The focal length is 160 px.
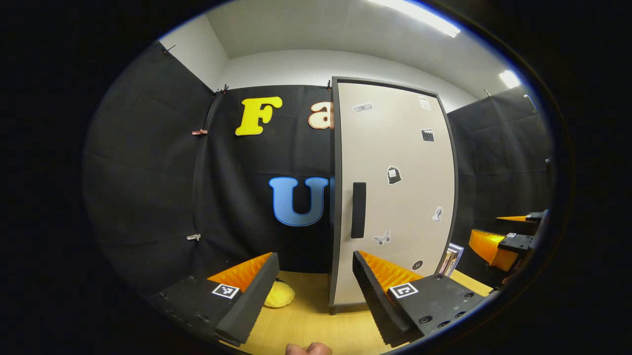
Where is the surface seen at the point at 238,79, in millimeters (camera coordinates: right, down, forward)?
(-603, -894, 903)

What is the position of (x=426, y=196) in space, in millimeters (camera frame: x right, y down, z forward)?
(302, 54, 347)

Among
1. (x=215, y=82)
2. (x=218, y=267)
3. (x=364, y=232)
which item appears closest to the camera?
(x=364, y=232)

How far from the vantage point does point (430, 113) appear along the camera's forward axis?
35.3 cm

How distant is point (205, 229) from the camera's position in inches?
29.36

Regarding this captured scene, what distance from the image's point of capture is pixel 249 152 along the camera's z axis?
0.838 meters

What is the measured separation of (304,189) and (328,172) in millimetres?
163

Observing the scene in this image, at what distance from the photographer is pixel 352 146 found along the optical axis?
1.232 feet

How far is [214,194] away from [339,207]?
30.56 inches

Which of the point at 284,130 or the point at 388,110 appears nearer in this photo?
the point at 388,110

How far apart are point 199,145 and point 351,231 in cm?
100.6

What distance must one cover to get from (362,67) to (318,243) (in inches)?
59.86

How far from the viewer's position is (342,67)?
0.961 metres

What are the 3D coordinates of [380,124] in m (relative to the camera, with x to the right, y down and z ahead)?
(0.177, -0.166, 0.371)

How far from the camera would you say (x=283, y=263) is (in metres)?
0.795

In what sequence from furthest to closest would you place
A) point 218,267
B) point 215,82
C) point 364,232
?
1. point 215,82
2. point 218,267
3. point 364,232

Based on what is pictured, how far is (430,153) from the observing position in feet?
1.149

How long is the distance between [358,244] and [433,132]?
0.419m

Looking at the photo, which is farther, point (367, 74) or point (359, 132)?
point (367, 74)

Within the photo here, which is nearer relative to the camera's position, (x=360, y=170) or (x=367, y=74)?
(x=360, y=170)

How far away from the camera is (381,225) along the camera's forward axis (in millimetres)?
357

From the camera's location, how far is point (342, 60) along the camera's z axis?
3.183ft

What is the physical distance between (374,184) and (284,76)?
1112 mm
